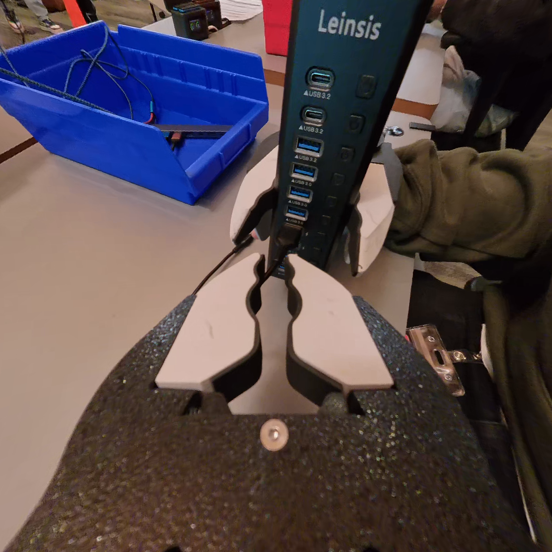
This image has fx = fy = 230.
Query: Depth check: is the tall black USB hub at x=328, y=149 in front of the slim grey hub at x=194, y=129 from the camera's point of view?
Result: Yes.
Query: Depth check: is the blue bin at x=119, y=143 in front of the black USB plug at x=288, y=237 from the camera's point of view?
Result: No.
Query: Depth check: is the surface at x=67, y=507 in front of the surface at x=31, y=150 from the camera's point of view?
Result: Yes.
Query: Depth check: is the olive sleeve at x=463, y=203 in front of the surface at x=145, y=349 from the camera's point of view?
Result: No.
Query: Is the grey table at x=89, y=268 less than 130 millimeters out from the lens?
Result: No.
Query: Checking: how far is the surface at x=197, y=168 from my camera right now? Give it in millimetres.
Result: 265 millimeters.
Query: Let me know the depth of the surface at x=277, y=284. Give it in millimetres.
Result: 251 millimeters.
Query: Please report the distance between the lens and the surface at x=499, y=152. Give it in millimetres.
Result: 246 millimeters.
